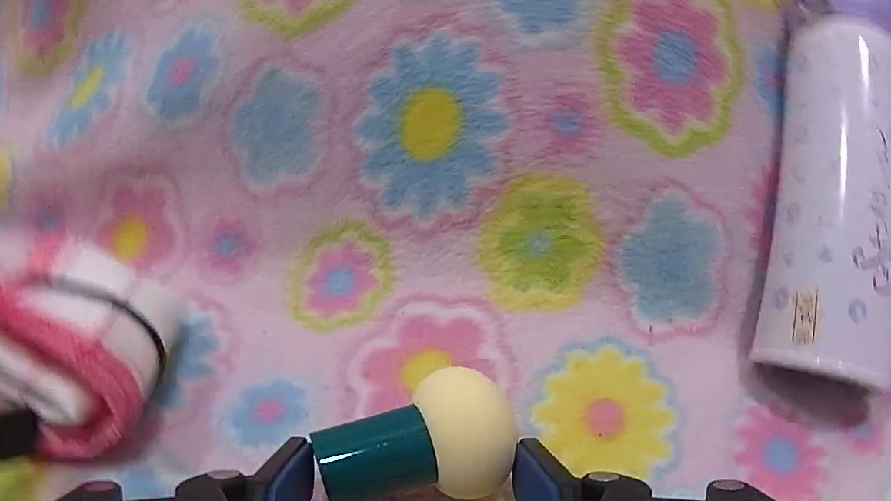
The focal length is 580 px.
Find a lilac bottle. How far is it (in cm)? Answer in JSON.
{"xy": [841, 219], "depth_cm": 16.7}
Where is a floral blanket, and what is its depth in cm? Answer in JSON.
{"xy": [425, 111], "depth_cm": 22.7}
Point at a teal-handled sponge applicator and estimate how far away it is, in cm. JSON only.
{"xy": [418, 446], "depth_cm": 13.2}
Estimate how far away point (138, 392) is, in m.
0.168
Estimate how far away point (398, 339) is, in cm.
22.2
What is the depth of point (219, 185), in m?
0.248
